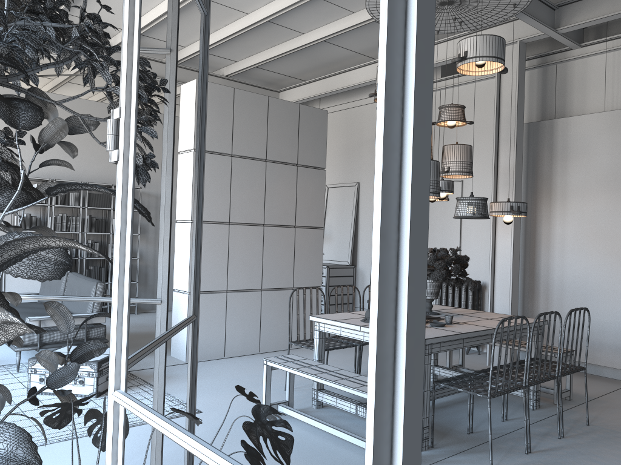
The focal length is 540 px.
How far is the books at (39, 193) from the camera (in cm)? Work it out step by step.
Endpoints: (37, 183), (39, 201)
True span ≈ 29.1 cm
Span in the image = √((39 − 37)² + (201 − 183)²) = 18 px
Depth = focal length × true span ÷ span in the image = 540 × 29.1 ÷ 18 = 873.0 cm
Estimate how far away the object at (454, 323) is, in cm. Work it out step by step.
Endpoints: (446, 323), (465, 323)
True span ≈ 15.8 cm
Span in the image = 465 − 446 = 19 px
Depth = focal length × true span ÷ span in the image = 540 × 15.8 ÷ 19 = 449.1 cm
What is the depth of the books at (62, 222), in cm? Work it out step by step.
Endpoints: (62, 213), (62, 231)
True span ≈ 29.5 cm
Span in the image = 231 − 213 = 18 px
Depth = focal length × true span ÷ span in the image = 540 × 29.5 ÷ 18 = 885.0 cm
